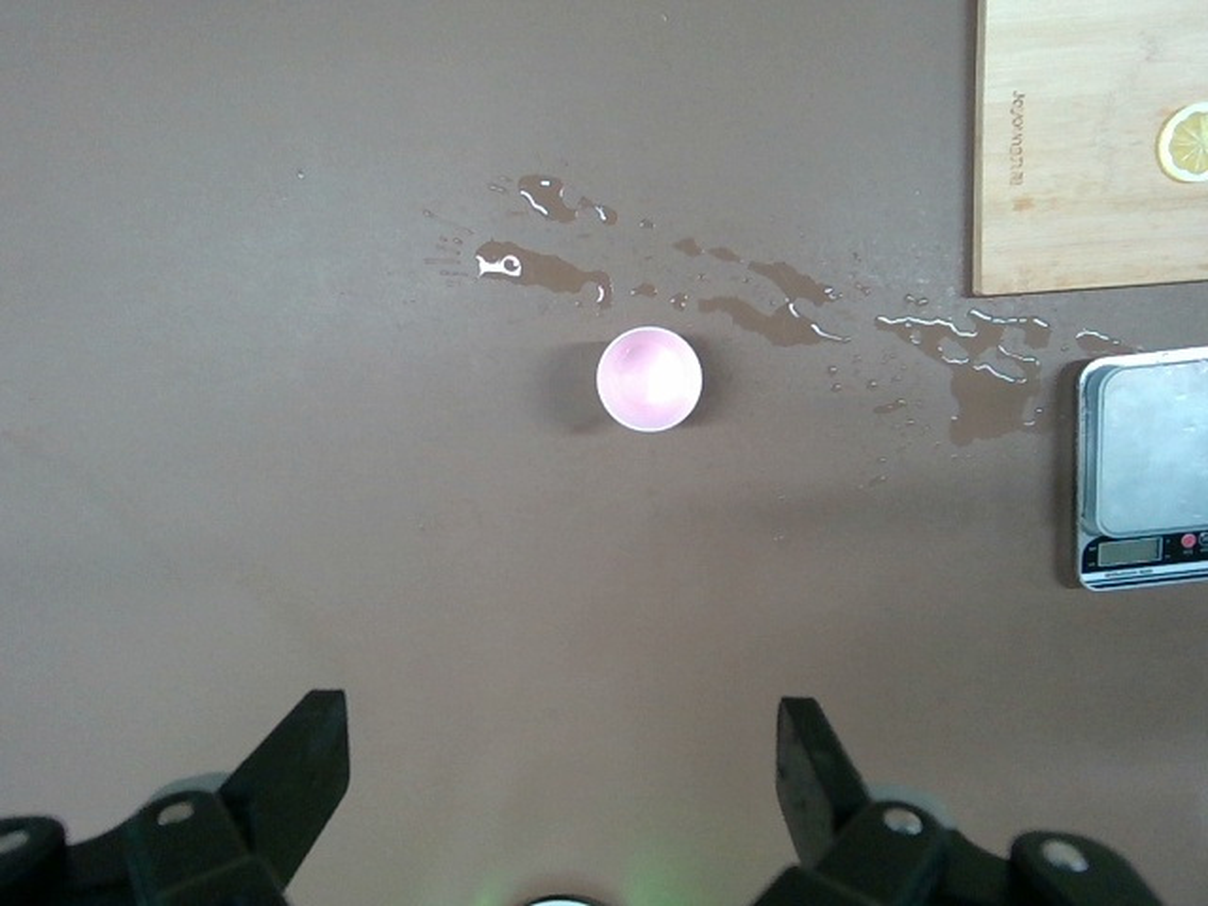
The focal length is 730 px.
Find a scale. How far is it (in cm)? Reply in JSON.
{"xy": [1142, 404], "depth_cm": 58.6}
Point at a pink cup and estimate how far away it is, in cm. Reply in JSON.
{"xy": [648, 376], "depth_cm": 57.8}
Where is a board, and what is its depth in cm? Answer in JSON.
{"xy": [1084, 80], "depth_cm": 56.3}
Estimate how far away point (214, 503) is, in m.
0.64
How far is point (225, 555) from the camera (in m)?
0.65
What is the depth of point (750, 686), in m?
0.67
